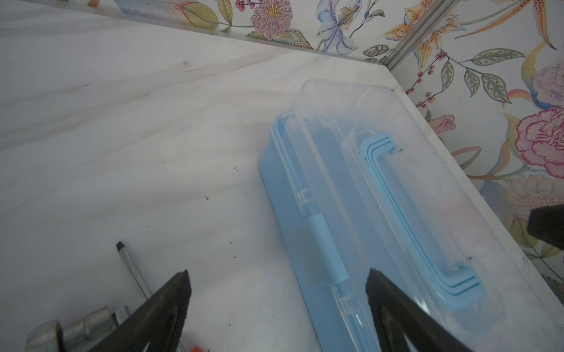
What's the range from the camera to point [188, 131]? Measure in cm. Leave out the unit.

25

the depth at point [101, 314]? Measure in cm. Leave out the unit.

14

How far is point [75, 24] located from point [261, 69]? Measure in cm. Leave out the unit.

25

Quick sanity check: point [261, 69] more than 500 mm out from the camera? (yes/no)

no

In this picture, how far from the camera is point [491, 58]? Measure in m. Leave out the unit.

0.49

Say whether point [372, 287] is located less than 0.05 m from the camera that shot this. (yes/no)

no

